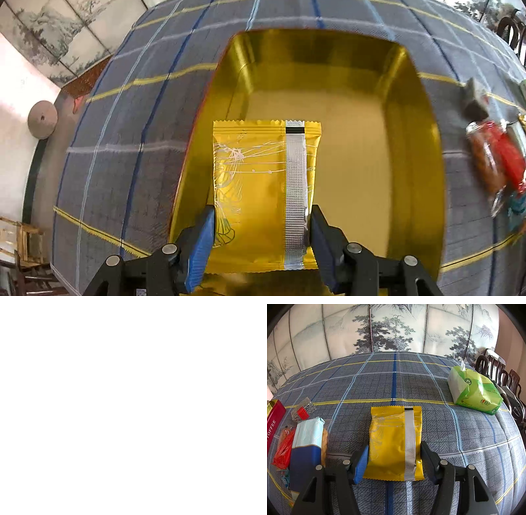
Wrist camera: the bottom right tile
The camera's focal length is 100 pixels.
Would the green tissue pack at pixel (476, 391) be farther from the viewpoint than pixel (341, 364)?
nope
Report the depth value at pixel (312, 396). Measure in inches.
7.7 in
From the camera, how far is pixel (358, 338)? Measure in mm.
649 mm
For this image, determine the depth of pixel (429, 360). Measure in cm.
34.1 cm
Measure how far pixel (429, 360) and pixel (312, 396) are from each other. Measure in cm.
42.7 cm
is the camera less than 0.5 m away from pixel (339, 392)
yep
